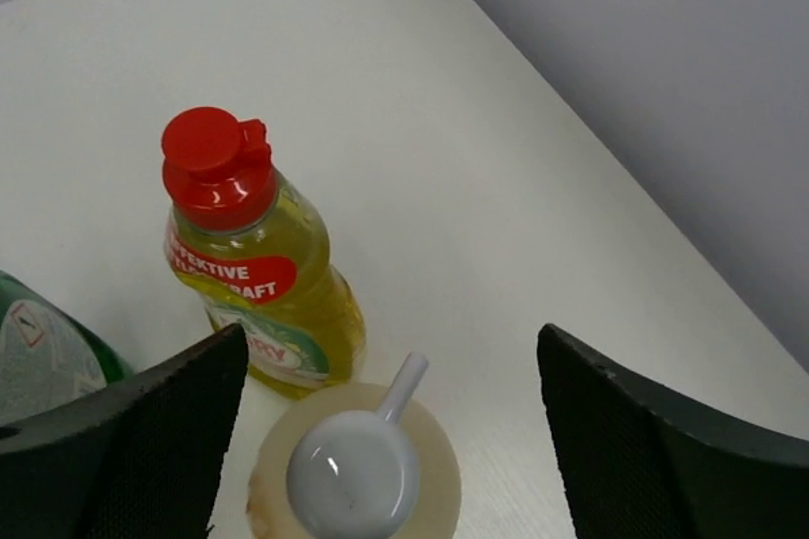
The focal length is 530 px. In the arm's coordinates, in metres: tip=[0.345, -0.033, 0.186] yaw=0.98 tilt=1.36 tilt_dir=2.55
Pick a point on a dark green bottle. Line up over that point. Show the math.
Dark green bottle: at (34, 358)
Spot straight below the gripper: (382, 439)
Error right in the picture ≈ -0.136 m
Error up in the picture ≈ 0.010 m
Picture right, in the arm's axes = (cos(yaw), sin(yaw)) = (cos(0.98), sin(0.98)) = (0.557, 0.830)
Picture up, in the arm's axes = (-sin(yaw), cos(yaw)) = (-0.830, 0.557)
Move = error right × picture right + error up × picture up = -0.136 × (0.557, 0.830) + 0.010 × (-0.830, 0.557) = (-0.084, -0.107) m
Target = tip + move = (0.345, -0.033) + (-0.084, -0.107) = (0.261, -0.140) m
Length of the move = √((-0.084)² + (-0.107)²) = 0.136 m
Lined up to begin with (within 0.02 m)? 0.136 ≥ 0.02, so no
